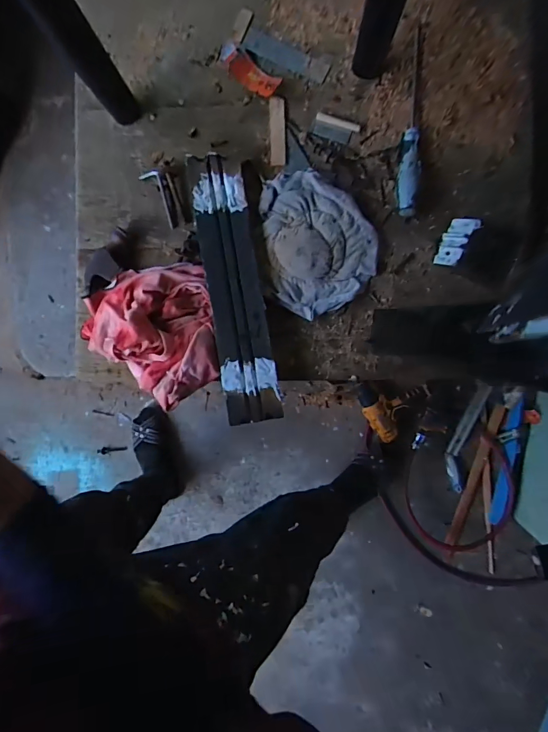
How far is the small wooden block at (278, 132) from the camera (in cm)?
53.9
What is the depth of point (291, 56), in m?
0.544
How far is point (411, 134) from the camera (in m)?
0.513
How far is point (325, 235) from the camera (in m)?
0.518
